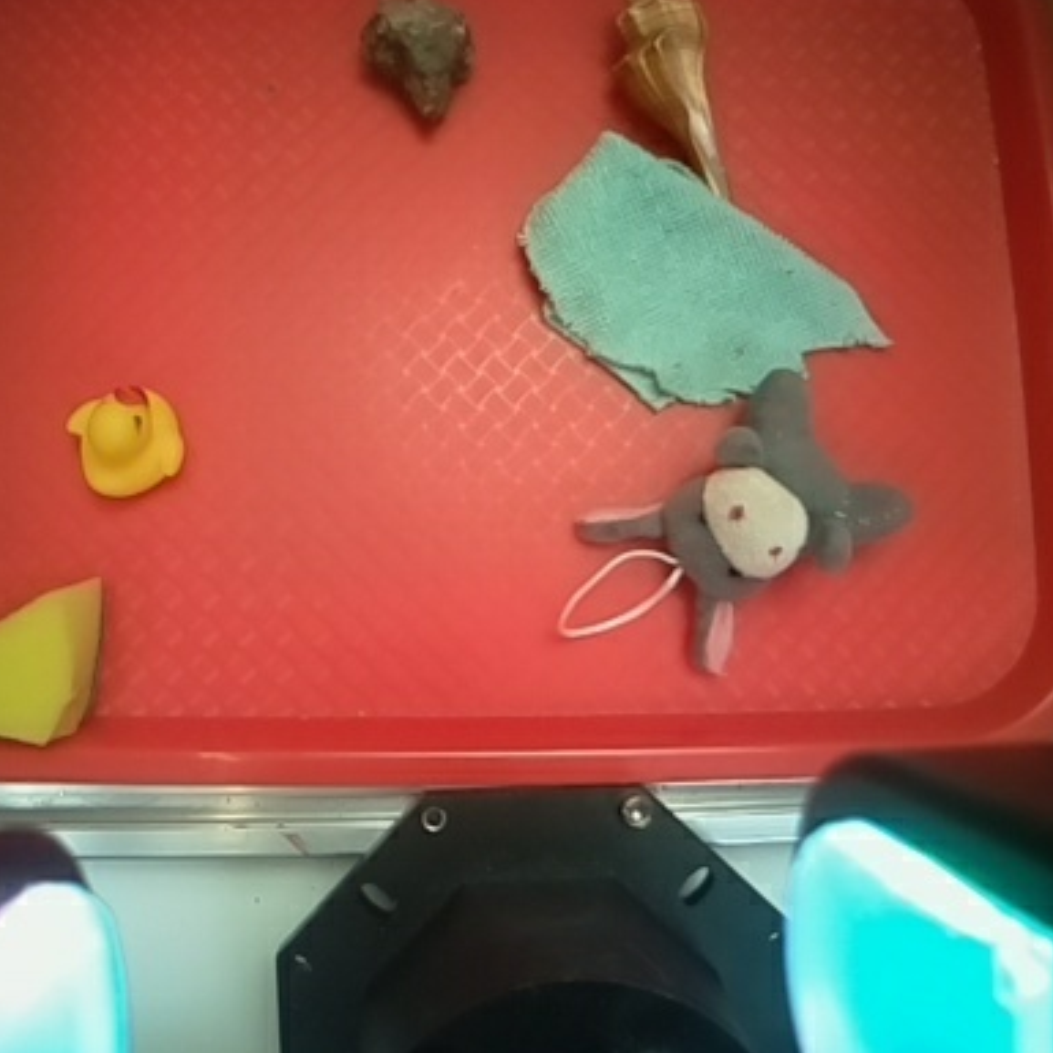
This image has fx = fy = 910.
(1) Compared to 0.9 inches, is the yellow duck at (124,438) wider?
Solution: yes
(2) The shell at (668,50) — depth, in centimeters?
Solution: It's roughly 27.7 centimeters from the lens.
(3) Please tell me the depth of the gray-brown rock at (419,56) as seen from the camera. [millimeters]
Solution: The depth is 277 millimeters.
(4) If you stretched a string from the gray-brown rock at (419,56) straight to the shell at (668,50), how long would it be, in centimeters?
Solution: About 7.8 centimeters, straight-line.
